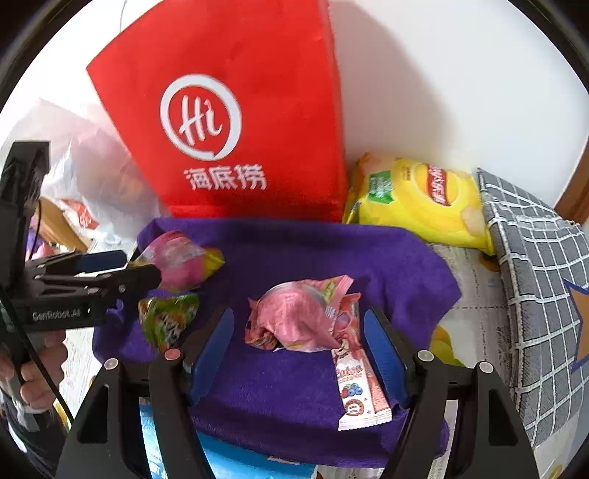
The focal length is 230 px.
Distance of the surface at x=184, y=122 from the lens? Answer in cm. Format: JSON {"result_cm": 15.5}
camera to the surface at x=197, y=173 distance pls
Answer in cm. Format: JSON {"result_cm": 20.5}
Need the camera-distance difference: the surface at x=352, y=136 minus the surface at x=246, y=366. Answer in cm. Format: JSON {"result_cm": 7.2}
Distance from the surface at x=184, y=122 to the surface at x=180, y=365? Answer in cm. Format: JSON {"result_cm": 18.4}
